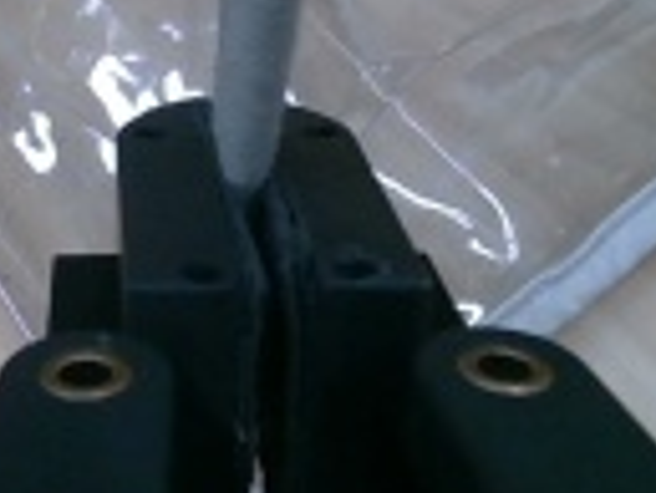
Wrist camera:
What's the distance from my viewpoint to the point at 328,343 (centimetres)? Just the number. 8
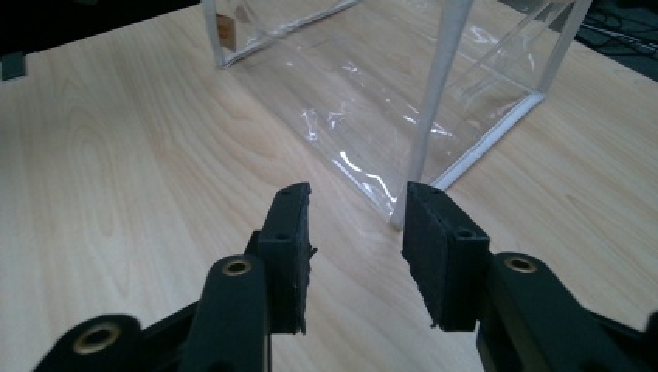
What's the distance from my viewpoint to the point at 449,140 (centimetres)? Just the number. 28
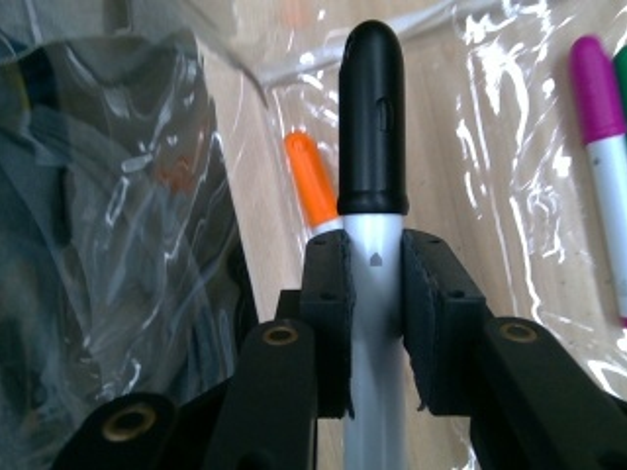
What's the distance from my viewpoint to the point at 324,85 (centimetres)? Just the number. 21
